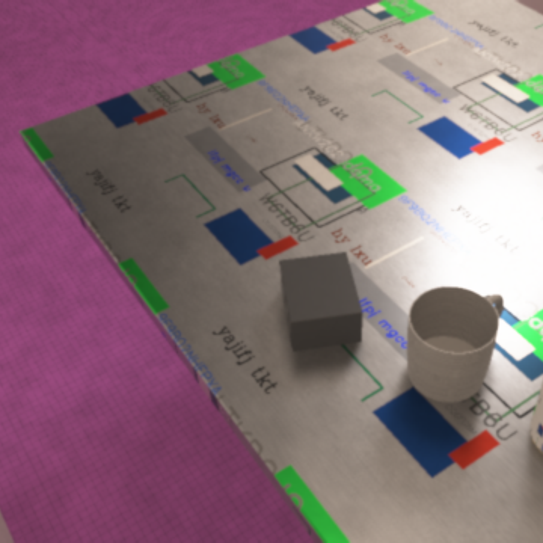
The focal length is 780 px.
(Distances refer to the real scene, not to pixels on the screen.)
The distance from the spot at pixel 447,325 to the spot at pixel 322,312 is 0.133 m.
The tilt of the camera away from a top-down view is 45 deg.
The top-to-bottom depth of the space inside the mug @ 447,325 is 0.074 m.
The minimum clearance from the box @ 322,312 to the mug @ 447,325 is 0.051 m.
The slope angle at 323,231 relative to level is 0 deg.
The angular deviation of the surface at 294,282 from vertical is 90 deg.
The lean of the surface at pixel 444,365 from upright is 1 deg.
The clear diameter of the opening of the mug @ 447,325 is 0.085 m.
